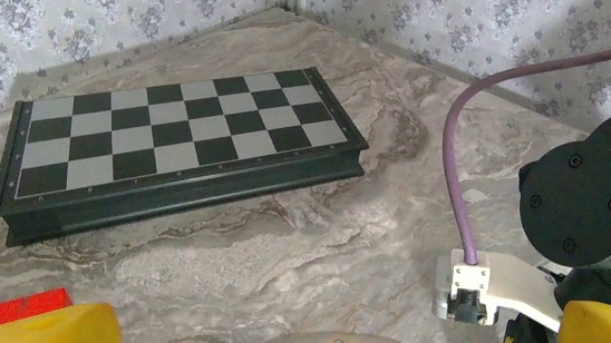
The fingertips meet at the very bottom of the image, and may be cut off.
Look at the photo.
Fingertips to the chessboard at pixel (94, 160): how far, in cm? Round it.

41 cm.

